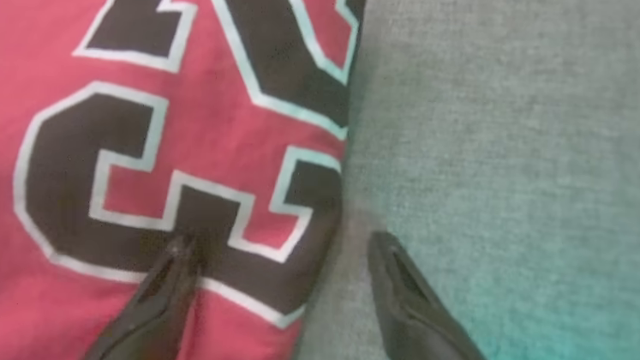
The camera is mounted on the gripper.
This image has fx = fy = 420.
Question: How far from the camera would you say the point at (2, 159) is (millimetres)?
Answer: Roughly 89 millimetres.

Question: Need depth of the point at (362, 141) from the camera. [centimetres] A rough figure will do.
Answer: The point at (362, 141) sits about 11 centimetres away.

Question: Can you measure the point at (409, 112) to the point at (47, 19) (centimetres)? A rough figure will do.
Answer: I get 10 centimetres.

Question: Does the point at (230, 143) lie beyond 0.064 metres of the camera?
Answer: Yes

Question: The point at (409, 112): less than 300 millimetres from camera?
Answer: Yes

